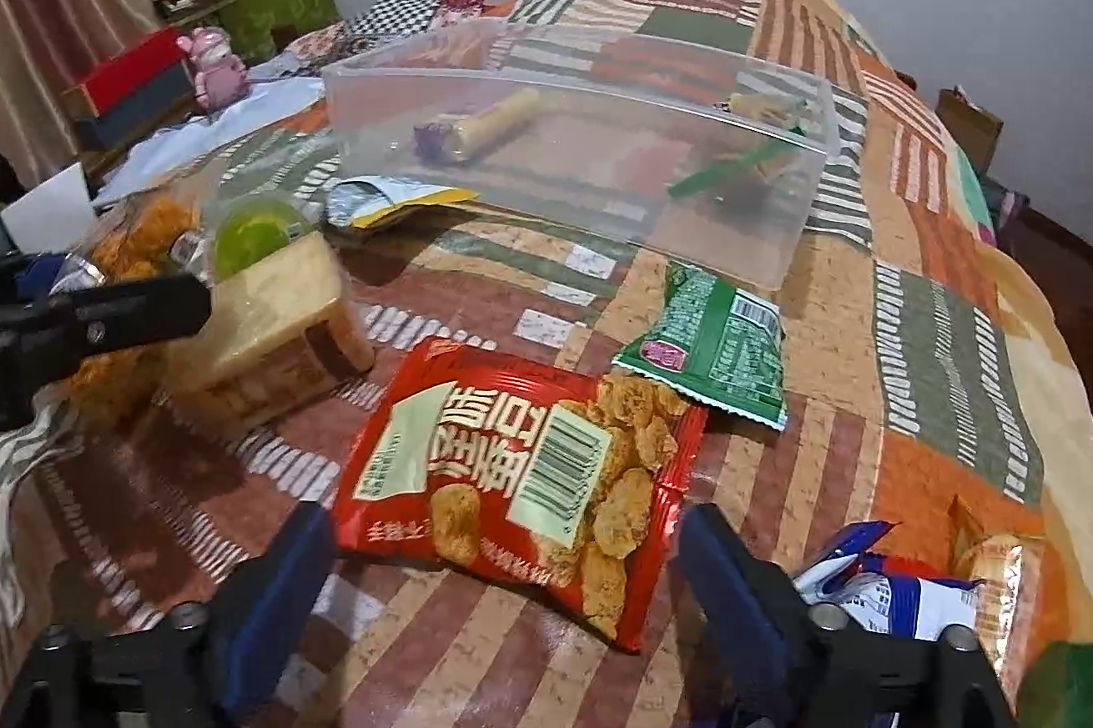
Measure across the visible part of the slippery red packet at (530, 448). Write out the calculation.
Physical size ≈ 5.9 cm
Edges: (484, 578), (559, 369)
Size in pixels = √((559 − 484)² + (578 − 369)²) = 222 px
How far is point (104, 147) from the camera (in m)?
0.780
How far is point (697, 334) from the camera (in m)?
0.160
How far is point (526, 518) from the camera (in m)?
0.117
